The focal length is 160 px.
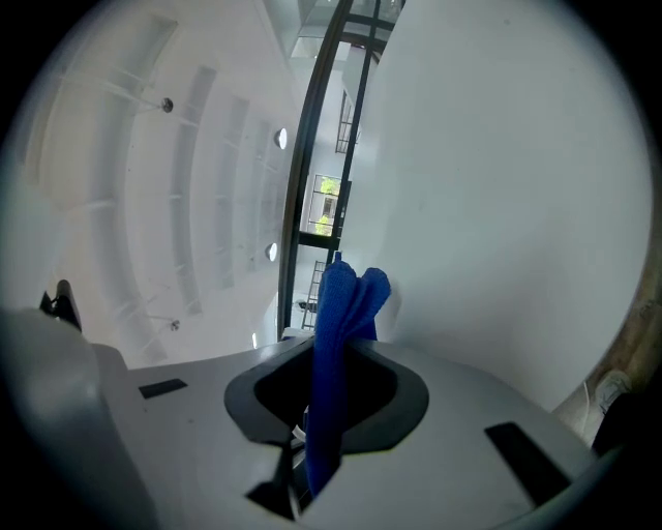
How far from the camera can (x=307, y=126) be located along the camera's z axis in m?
0.549

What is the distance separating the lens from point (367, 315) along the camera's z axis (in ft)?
0.318

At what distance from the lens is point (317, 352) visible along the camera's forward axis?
85 mm

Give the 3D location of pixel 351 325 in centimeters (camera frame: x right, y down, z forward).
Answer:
(1.2, 4.0, 9.6)

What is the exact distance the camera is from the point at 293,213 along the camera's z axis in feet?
2.223

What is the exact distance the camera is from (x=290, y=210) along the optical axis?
2.194 ft

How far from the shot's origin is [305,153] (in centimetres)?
59.6

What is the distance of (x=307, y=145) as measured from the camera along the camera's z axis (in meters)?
0.585

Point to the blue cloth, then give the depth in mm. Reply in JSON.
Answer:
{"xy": [338, 357], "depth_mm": 85}

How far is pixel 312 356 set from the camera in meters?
0.086

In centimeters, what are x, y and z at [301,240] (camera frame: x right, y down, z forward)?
(-14.8, -11.0, 74.8)
